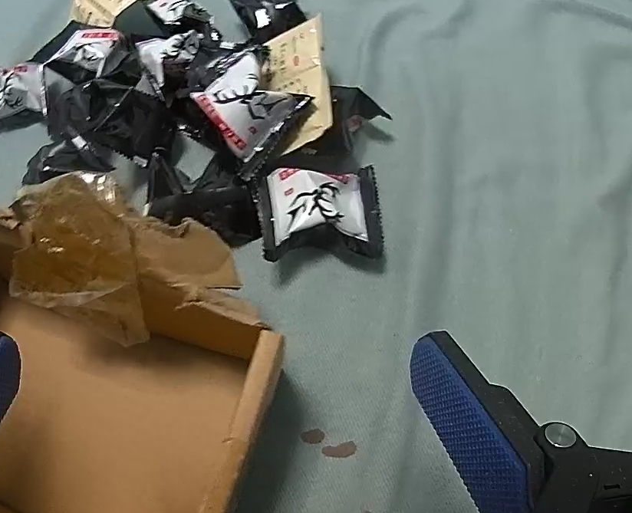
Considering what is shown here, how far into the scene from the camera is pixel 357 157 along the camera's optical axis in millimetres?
271

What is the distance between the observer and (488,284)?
0.241 meters

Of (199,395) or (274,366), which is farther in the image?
(199,395)

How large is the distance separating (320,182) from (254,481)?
0.150 meters

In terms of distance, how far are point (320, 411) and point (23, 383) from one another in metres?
0.155

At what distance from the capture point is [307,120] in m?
0.246

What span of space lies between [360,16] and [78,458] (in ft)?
1.148

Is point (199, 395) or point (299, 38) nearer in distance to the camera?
point (199, 395)

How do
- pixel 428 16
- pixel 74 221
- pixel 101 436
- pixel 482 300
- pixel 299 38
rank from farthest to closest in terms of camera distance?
pixel 428 16
pixel 299 38
pixel 482 300
pixel 101 436
pixel 74 221

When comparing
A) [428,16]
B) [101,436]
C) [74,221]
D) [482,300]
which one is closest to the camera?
[74,221]

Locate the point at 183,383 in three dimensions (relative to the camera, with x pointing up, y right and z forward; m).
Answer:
(-0.063, -0.062, 0.218)

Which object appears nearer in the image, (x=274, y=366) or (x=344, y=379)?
(x=274, y=366)

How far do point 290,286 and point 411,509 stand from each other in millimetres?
127

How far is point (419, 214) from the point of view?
258mm

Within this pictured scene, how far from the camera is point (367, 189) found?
25.2 centimetres

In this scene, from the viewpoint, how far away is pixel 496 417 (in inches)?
3.35

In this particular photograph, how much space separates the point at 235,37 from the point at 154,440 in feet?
0.900

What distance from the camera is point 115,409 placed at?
8.30 inches

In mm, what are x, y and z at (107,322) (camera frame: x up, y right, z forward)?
(-29, -85, 182)

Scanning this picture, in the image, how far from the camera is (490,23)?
1.087ft

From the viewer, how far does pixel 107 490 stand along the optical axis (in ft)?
0.638

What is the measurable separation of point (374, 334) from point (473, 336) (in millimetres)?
52

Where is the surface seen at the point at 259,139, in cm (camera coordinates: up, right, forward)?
(6.2, -2.9, 24.2)
